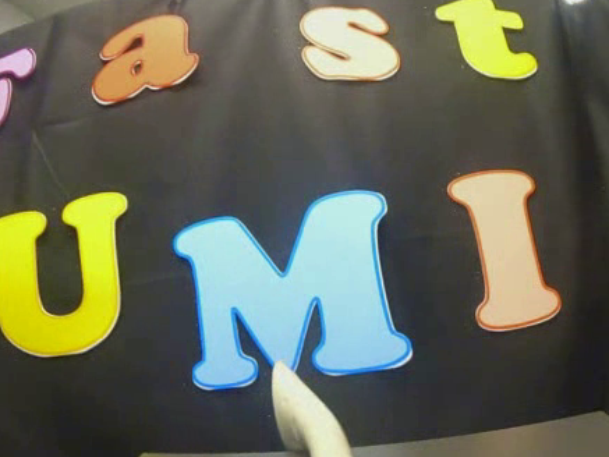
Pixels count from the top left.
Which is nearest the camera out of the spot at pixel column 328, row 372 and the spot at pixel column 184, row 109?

spot at pixel column 328, row 372

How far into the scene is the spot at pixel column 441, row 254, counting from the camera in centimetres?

69.8

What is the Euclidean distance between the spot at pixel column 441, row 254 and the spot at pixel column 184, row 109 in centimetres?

52.6

